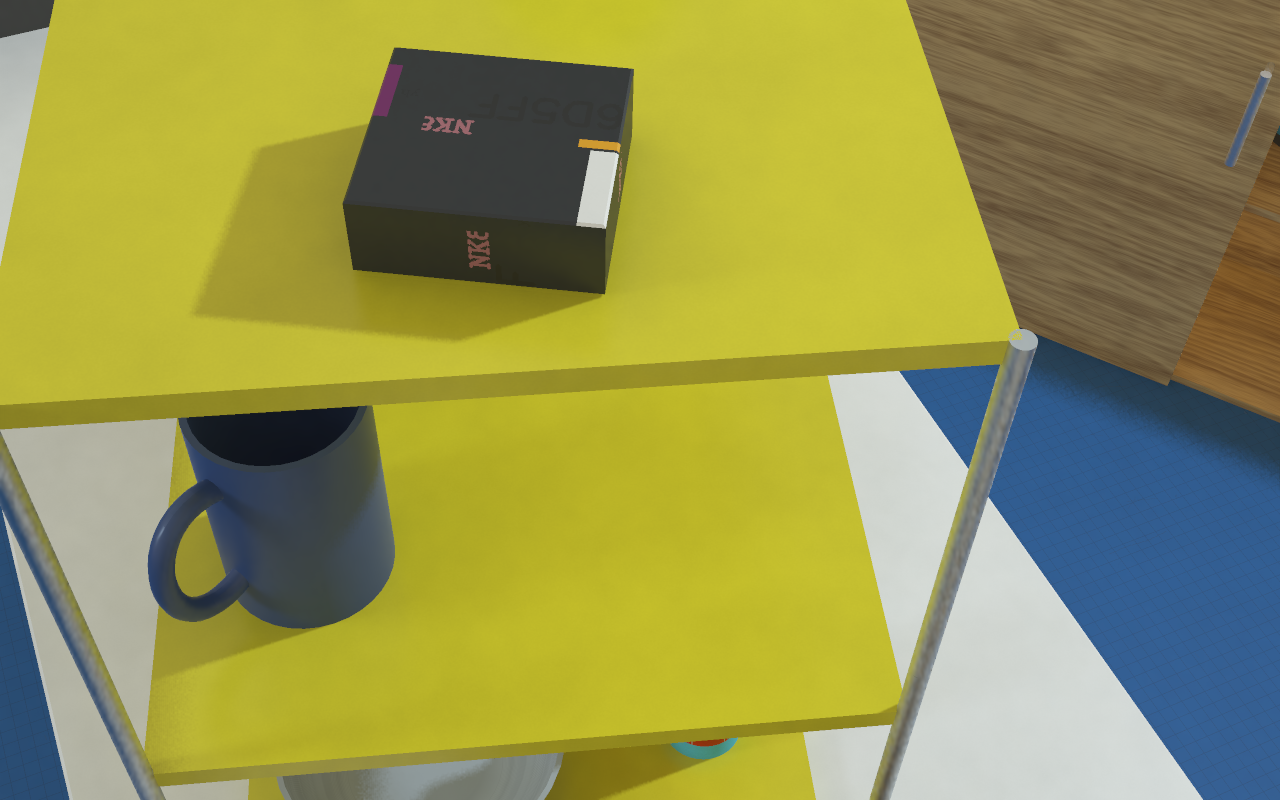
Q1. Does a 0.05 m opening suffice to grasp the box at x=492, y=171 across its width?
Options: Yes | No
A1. No

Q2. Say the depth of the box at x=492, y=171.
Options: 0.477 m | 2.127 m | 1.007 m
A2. 0.477 m

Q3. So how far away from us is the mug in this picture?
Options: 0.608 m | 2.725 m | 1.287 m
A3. 0.608 m

